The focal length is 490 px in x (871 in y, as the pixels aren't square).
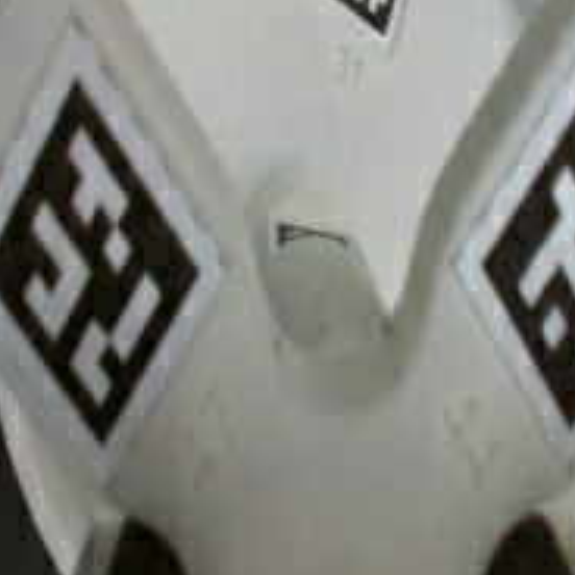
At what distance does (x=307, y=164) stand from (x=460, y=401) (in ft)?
0.38

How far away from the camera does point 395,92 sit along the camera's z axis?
0.550 feet

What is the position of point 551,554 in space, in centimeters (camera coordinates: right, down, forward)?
(3.4, 1.9, 6.2)

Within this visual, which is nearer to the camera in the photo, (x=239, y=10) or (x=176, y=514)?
(x=176, y=514)

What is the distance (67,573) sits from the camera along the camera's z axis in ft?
0.58

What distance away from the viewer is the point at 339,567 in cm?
6.4

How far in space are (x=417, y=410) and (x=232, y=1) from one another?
12.2cm

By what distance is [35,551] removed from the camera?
19.4cm

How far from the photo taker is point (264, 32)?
0.16 m

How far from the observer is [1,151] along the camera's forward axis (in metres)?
0.05

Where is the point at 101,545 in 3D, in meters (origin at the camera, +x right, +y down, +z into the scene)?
(-0.024, 0.019, 0.066)

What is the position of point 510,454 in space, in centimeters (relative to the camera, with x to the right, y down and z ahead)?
(2.7, 1.1, 6.0)

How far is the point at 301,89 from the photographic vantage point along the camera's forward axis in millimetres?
166

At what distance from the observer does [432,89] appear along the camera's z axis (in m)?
0.17

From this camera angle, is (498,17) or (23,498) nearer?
(498,17)

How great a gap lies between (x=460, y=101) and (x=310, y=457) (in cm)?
13.2

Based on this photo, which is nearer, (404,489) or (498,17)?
(404,489)

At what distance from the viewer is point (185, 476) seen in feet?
0.20

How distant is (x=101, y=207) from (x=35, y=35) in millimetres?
11

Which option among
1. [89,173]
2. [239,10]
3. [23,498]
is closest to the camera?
[89,173]

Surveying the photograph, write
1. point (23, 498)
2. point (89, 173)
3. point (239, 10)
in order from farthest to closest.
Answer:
point (23, 498) > point (239, 10) > point (89, 173)
